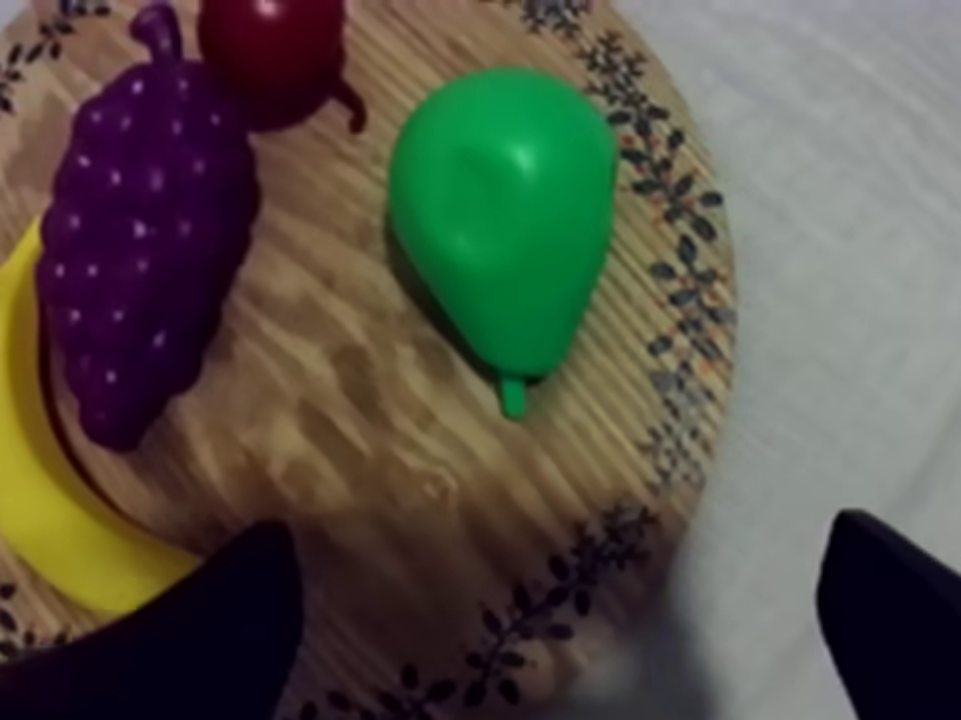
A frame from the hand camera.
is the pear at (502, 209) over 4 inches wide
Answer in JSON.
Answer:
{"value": false}
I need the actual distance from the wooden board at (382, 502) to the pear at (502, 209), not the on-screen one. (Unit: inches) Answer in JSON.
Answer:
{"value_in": 4.1}
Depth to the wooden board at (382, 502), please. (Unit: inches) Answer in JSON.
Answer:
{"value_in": 9.6}
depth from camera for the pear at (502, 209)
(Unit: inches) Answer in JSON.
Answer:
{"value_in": 7.8}
